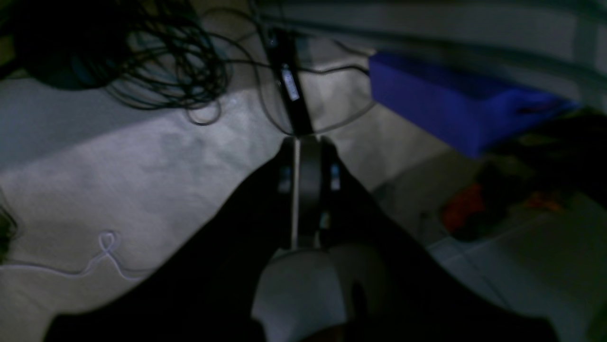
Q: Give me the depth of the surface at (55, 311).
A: 93.7 cm
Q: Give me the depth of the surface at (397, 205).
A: 123.6 cm
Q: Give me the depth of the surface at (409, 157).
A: 108.5 cm
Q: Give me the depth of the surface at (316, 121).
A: 85.7 cm
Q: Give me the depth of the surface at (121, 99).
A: 65.3 cm
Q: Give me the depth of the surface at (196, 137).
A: 76.8 cm
